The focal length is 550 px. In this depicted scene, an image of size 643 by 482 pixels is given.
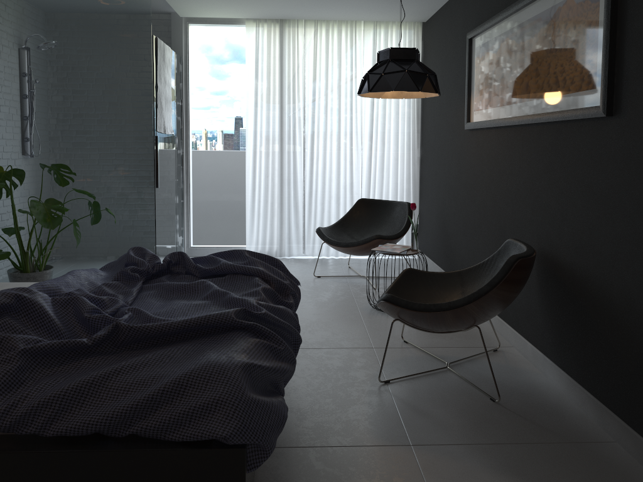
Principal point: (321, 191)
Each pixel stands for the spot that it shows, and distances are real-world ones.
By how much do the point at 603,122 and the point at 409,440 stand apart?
1.58 metres

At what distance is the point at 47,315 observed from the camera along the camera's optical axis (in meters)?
1.95

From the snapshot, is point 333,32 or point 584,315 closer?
point 584,315

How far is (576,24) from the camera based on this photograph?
8.61 ft

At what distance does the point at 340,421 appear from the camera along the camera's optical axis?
2.42 meters

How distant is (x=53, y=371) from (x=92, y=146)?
3.19 m

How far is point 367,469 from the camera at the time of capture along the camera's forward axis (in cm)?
206

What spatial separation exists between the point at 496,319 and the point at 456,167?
1.41m

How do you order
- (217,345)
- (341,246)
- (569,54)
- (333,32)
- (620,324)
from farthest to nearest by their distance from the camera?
(333,32) → (341,246) → (569,54) → (620,324) → (217,345)

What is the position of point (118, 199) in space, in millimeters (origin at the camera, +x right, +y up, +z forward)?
(-1705, -70, 4671)

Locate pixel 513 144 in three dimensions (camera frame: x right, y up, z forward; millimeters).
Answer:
(1174, 287, 3395)

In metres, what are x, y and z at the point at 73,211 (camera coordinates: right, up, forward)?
(-2.08, -0.17, 4.66)

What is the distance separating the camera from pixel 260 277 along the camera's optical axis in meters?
2.60

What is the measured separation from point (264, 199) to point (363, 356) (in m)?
2.93

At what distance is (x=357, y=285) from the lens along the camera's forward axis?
4.78 metres

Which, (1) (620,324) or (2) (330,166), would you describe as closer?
(1) (620,324)

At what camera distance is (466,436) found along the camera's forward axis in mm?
2307

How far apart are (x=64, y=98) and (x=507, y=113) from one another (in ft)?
11.4

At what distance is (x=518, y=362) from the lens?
3110mm

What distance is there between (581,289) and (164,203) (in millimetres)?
3598

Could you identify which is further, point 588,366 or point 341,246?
point 341,246

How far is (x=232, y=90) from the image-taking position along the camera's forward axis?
5875mm

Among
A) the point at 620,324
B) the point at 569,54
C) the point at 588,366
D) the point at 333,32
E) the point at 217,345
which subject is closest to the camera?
the point at 217,345
